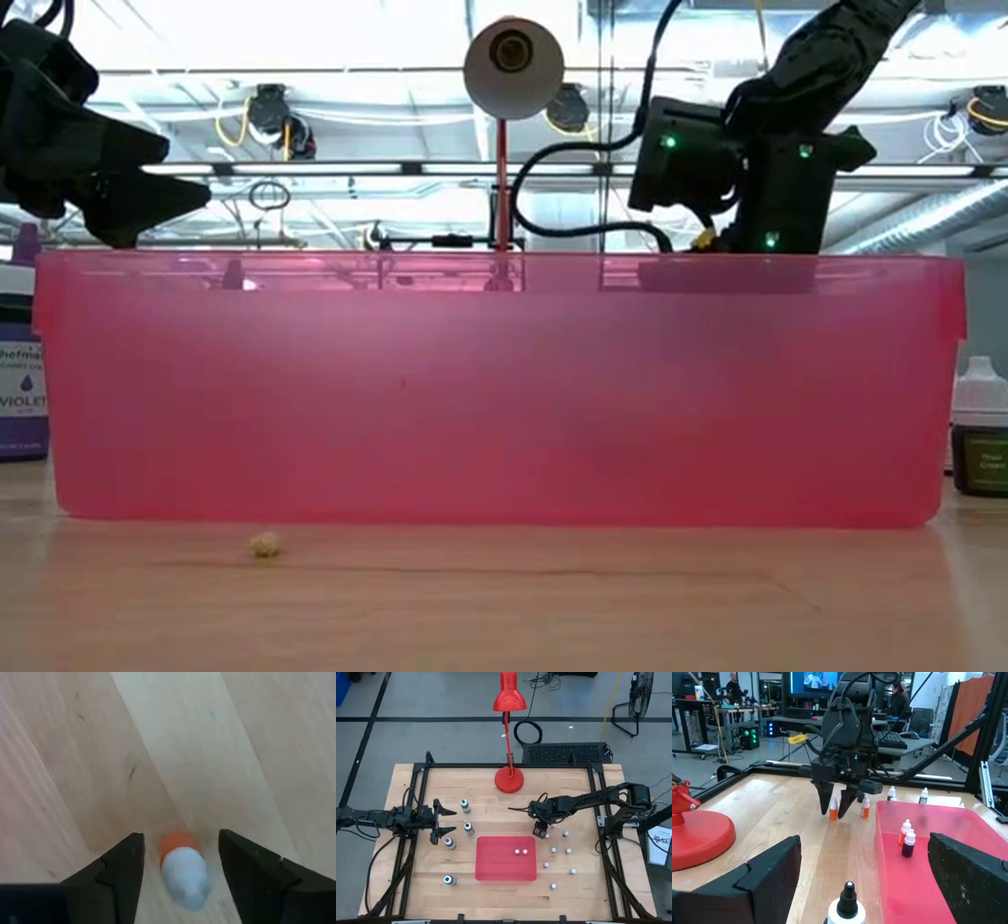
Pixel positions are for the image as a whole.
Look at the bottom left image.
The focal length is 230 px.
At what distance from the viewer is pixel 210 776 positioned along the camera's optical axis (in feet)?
0.359

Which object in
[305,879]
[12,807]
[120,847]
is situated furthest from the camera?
[12,807]

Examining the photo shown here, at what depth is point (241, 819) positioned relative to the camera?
0.112 metres

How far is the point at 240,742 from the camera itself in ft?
0.357

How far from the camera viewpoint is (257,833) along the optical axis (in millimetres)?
114

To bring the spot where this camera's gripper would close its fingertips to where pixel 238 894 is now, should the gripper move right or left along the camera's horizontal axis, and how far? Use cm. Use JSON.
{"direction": "right", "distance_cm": 2.0}

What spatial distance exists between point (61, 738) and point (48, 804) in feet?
0.105

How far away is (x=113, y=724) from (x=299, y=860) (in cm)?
11.4

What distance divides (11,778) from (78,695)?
0.050 metres

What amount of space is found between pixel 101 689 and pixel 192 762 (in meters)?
0.054

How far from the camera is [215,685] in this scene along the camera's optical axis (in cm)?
10.5

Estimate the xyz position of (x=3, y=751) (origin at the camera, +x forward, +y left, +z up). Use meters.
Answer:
(0.103, 0.078, 0.022)

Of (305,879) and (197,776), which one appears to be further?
(197,776)

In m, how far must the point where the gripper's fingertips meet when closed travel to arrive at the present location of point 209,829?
0.014

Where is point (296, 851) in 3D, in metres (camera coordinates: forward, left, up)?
(0.116, -0.065, -0.027)

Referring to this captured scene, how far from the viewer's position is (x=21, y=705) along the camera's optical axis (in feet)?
0.332

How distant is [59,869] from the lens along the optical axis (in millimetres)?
110

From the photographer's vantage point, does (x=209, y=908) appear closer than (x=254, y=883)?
No

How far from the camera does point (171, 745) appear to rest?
10.7cm

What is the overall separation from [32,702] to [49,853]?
0.235 ft

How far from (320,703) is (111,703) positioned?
0.099m

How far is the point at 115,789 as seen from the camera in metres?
0.108

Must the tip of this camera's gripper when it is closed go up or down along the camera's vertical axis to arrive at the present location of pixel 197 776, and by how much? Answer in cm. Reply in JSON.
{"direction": "up", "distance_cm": 2.9}

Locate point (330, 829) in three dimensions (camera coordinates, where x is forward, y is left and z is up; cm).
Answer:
(11.6, -8.2, -1.6)

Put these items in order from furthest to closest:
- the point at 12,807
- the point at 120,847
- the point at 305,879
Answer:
the point at 12,807 > the point at 120,847 > the point at 305,879

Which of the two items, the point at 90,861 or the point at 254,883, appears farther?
the point at 90,861

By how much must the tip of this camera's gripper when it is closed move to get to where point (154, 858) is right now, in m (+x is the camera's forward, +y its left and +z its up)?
(0.003, 0.013, -0.011)
